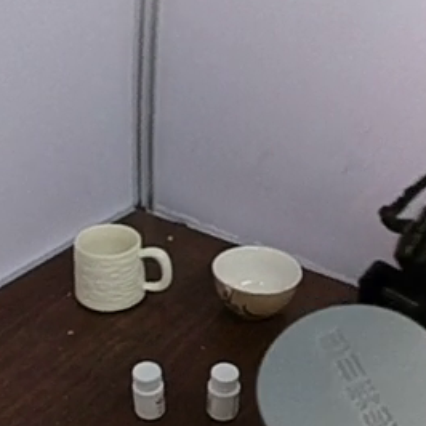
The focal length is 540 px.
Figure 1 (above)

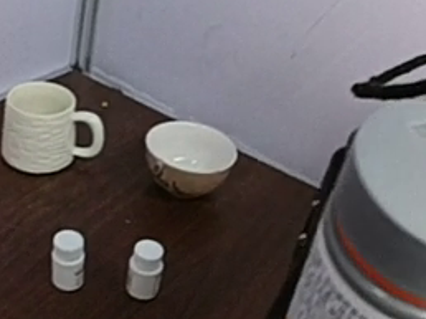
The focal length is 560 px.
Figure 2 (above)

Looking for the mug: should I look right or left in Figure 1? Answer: Left.
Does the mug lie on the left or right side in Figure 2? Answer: Left.
